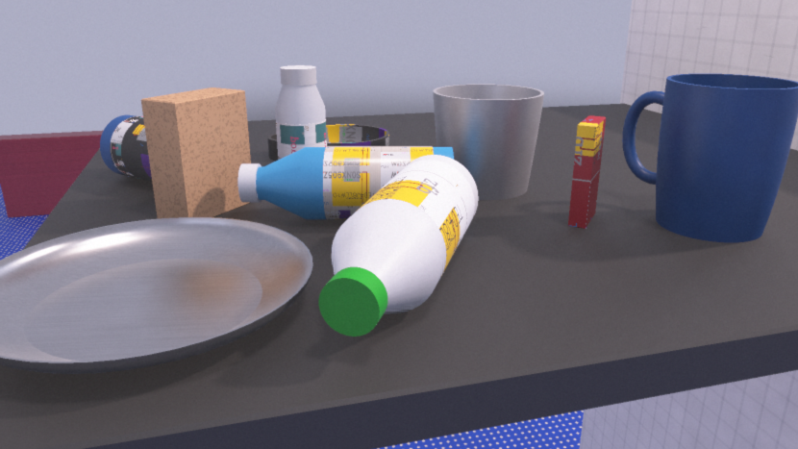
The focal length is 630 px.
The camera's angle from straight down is 70°.
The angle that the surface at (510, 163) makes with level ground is 84°.
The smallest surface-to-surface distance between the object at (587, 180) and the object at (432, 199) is 0.08 metres.
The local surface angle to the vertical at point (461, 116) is 5°.
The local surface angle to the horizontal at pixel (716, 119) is 89°.
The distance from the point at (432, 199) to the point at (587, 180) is 0.16 metres.
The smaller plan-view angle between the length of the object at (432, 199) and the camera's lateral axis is 74°.
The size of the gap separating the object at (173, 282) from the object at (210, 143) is 0.04 metres.
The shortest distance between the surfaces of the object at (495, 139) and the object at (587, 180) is 0.05 metres.
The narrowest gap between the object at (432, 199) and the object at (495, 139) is 0.09 metres.
